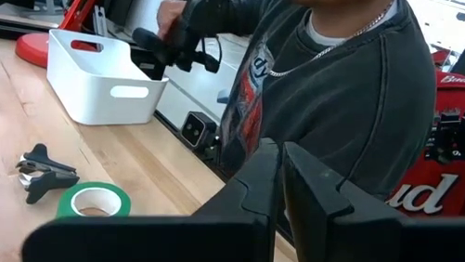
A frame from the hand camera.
wrist-cam end effector alignment to the green tape (cm) = left: 16.9 and down: 13.5
side offset from the jaws to the grey sweatshirt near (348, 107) (cm) = right: 10.6
forward fingertip travel left to the grey sweatshirt (cm) = 25.1
